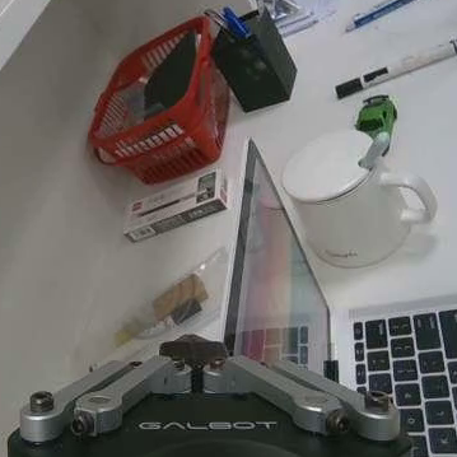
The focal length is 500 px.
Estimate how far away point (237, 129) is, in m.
0.728
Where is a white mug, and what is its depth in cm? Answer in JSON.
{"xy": [358, 218], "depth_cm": 42.1}
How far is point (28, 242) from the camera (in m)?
0.588
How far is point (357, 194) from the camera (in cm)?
40.8
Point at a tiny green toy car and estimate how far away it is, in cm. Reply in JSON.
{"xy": [377, 116], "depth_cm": 54.4}
